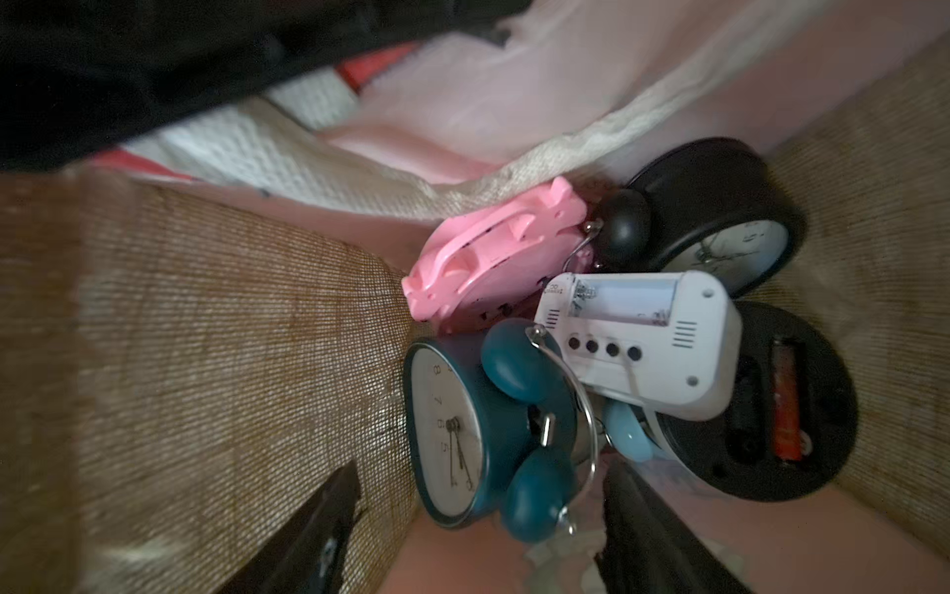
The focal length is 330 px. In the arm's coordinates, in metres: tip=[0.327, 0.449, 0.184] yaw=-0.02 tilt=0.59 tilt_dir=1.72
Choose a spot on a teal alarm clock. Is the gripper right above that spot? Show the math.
Teal alarm clock: at (490, 399)
Spot straight below the gripper: (484, 446)
Error right in the image: about 0.002 m
Error up in the image: about 0.016 m
Image right, in the arm's axes = (cos(yaw), sin(yaw)) = (cos(-0.02), sin(-0.02)) = (1.000, -0.020)
Image up, in the arm's axes = (-sin(yaw), cos(yaw)) = (0.020, 1.000)
Move = error right * image right + error up * image up = 0.002 * (1.000, -0.020) + 0.016 * (0.020, 1.000) = (0.002, 0.016) m
New position = tip + move = (0.327, 0.449) + (0.002, 0.016) = (0.329, 0.465) m
Distance to move = sqrt(0.002^2 + 0.016^2) = 0.016 m
Lined up (within 0.02 m)? 0.016 < 0.02, so yes
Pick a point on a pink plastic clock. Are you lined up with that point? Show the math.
Pink plastic clock: at (493, 252)
Spot straight below the gripper: (484, 446)
Error right in the image: about 0.001 m
Error up in the image: about 0.077 m
Image right, in the arm's axes = (cos(yaw), sin(yaw)) = (cos(-0.02), sin(-0.02)) = (1.000, -0.020)
Image up, in the arm's axes = (-sin(yaw), cos(yaw)) = (0.020, 1.000)
Move = error right * image right + error up * image up = 0.001 * (1.000, -0.020) + 0.077 * (0.020, 1.000) = (0.003, 0.077) m
New position = tip + move = (0.327, 0.449) + (0.003, 0.077) = (0.330, 0.526) m
Distance to move = sqrt(0.003^2 + 0.077^2) = 0.077 m
Lined up (within 0.02 m)? 0.077 >= 0.02, so no
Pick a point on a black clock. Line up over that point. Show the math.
Black clock: at (727, 227)
Spot straight below the gripper: (484, 446)
Error right in the image: about 0.110 m
Error up in the image: about 0.087 m
Image right, in the arm's axes = (cos(yaw), sin(yaw)) = (cos(-0.02), sin(-0.02)) = (1.000, -0.020)
Image up, in the arm's axes = (-sin(yaw), cos(yaw)) = (0.020, 1.000)
Move = error right * image right + error up * image up = 0.110 * (1.000, -0.020) + 0.087 * (0.020, 1.000) = (0.112, 0.085) m
New position = tip + move = (0.327, 0.449) + (0.112, 0.085) = (0.439, 0.534) m
Distance to move = sqrt(0.112^2 + 0.085^2) = 0.141 m
Lined up before moving (within 0.02 m)? 0.141 >= 0.02, so no
